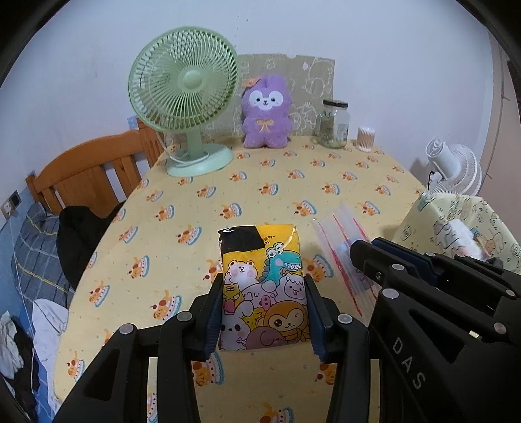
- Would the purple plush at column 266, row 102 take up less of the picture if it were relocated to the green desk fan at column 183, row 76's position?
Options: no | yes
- no
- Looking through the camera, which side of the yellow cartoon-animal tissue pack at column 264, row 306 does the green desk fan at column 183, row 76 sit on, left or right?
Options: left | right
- left
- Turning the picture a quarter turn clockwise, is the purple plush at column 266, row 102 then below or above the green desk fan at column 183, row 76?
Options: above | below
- below
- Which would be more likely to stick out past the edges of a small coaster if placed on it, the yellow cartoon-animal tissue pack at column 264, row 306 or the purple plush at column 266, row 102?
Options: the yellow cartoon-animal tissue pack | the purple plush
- the purple plush
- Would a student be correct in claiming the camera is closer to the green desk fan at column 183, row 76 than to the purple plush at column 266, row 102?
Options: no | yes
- yes
